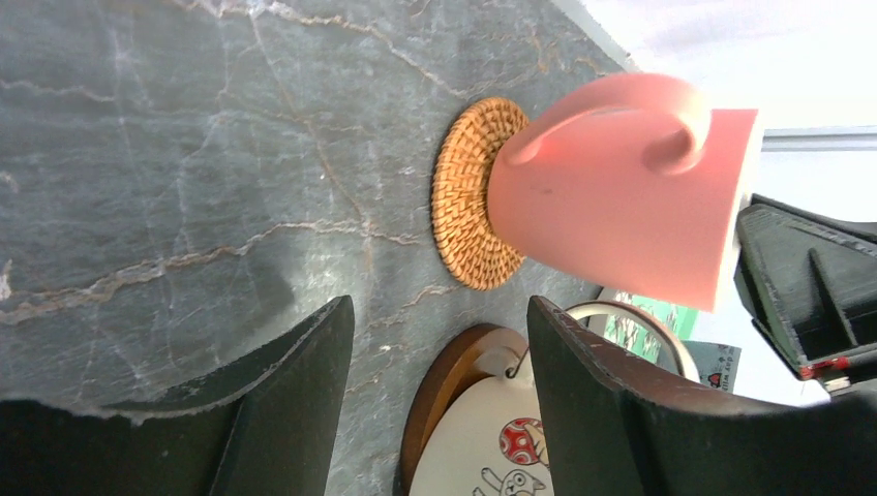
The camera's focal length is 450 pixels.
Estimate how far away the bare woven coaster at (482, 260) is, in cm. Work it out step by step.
Physical size ≈ 9.2 cm
Edges: (475, 288), (482, 100)
Size in pixels = √((482 − 475)² + (288 − 100)²) = 188 px
Depth = focal length × physical size / size in pixels = 450 × 9.2 / 188 = 22.0 cm
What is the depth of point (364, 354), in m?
0.182
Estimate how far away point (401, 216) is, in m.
0.188
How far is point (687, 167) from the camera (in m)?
0.151
